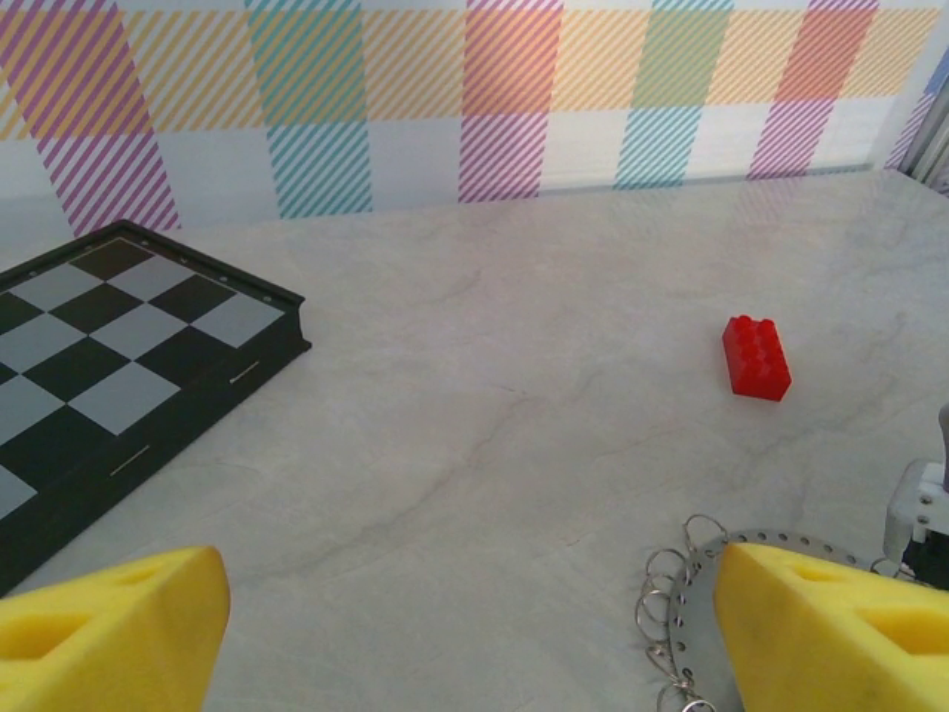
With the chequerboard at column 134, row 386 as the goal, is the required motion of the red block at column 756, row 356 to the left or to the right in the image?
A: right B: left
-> B
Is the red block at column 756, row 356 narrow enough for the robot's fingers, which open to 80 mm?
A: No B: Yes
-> B
